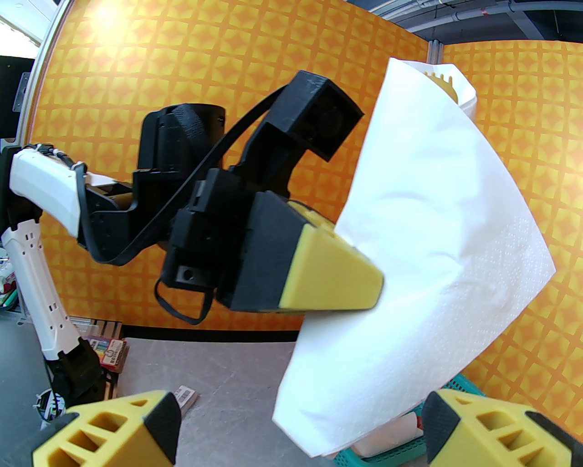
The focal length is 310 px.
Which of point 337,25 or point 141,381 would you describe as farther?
point 337,25

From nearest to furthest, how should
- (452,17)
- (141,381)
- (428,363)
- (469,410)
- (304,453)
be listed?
(469,410) → (428,363) → (304,453) → (141,381) → (452,17)

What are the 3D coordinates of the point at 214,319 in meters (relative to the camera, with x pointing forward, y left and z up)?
(0.753, 0.204, -0.176)

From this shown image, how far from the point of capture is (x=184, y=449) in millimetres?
376

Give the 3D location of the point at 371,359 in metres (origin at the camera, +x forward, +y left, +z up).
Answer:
(0.111, -0.030, -0.042)

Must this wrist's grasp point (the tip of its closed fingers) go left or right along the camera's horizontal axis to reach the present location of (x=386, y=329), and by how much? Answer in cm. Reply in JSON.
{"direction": "right", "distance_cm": 3.3}

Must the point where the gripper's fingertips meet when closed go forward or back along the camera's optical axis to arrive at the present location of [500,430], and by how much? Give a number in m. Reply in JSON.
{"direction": "back", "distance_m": 0.034}

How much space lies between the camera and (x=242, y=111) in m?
0.613

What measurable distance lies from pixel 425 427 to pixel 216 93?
666 millimetres

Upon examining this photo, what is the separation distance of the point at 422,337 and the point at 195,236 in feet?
0.366

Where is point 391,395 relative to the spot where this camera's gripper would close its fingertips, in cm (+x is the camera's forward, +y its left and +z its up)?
(1.7, -3.6, -0.8)

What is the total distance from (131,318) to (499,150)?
963 mm

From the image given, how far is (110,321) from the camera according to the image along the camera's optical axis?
0.635 meters

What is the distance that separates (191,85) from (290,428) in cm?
64.3

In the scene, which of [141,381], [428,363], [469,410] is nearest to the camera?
[469,410]

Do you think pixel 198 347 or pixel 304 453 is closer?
pixel 304 453

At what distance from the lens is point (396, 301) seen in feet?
0.373

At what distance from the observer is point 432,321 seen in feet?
0.337

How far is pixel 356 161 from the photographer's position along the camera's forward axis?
2.446ft

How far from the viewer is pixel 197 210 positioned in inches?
5.70

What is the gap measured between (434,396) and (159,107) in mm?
661

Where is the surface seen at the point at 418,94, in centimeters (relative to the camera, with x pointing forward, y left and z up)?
(10.8, -5.2, 6.6)

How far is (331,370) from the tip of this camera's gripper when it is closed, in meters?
0.033

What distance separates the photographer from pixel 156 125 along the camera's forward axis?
0.202 meters

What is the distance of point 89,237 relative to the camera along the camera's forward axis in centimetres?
21.8

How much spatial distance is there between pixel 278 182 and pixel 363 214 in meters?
0.082

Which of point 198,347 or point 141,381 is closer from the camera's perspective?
point 141,381
